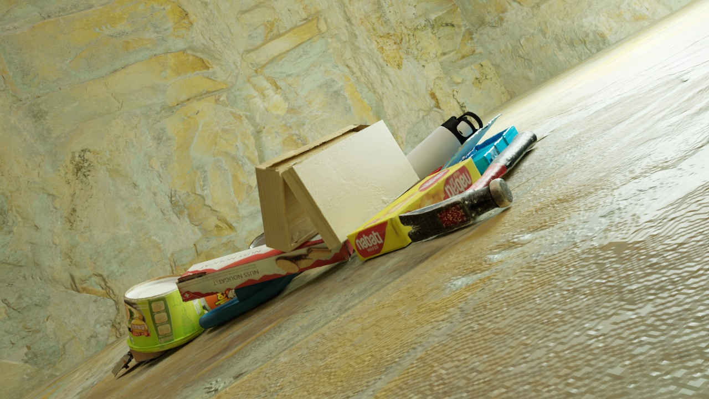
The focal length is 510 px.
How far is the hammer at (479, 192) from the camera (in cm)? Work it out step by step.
Edges: (402, 224), (535, 134)
True size parallel to the image plane ≈ 20.8 cm
Size in pixels = √((535 − 402)² + (224 − 134)²) = 161 px
Depth = focal length × true size ÷ size in pixels = 510 × 20.8 ÷ 161 = 65.9 cm
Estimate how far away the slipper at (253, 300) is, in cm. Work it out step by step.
Edges: (199, 323), (297, 274)
True size parallel to the image plane ≈ 18.6 cm
Size in pixels = √((297 − 199)² + (323 − 274)²) = 110 px
Depth = focal length × true size ÷ size in pixels = 510 × 18.6 ÷ 110 = 86.2 cm
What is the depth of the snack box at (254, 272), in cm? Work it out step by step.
Edges: (177, 286), (349, 241)
True size parallel to the image plane ≈ 27.5 cm
Size in pixels = √((349 − 177)² + (286 − 241)²) = 178 px
Depth = focal length × true size ÷ size in pixels = 510 × 27.5 ÷ 178 = 78.8 cm
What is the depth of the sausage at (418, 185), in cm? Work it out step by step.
Edges: (400, 199), (442, 167)
True size parallel to the image plane ≈ 9.0 cm
Size in pixels = √((442 − 400)² + (199 − 167)²) = 53 px
Depth = focal length × true size ÷ size in pixels = 510 × 9.0 ÷ 53 = 86.6 cm
